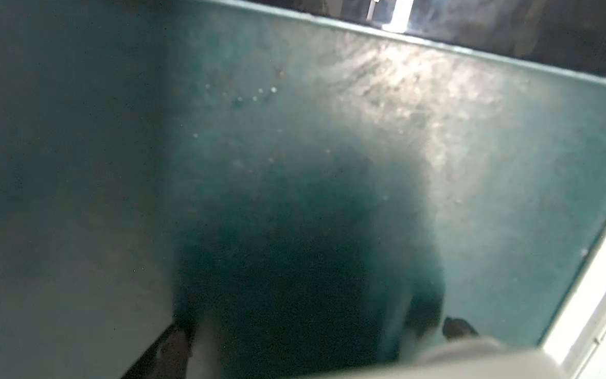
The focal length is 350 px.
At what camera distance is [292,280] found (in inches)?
3.66

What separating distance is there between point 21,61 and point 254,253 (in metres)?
0.059

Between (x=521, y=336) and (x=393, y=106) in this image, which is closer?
(x=393, y=106)

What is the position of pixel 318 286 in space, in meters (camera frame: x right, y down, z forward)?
(0.004, 0.023, 0.095)

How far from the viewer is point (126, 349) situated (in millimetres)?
99

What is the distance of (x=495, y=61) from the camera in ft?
0.227

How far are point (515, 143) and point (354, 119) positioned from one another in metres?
0.040

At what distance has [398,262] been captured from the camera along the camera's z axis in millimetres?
93

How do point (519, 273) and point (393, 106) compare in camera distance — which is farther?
point (519, 273)

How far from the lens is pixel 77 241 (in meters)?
0.082

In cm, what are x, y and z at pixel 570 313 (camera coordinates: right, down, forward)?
(8.3, 3.5, 10.9)

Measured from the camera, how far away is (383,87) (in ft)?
0.231

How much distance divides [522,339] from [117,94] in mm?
131

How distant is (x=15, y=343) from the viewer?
0.095 m

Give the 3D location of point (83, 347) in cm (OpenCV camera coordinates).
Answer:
(-5.7, 3.8, 9.8)

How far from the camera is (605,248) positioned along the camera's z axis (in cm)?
9.8

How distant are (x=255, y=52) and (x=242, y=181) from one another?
27 millimetres

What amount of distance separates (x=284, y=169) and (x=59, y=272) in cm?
5.8

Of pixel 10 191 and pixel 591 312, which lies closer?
pixel 10 191

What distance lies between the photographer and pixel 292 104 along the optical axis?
7.1 centimetres

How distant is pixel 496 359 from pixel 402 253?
32 millimetres
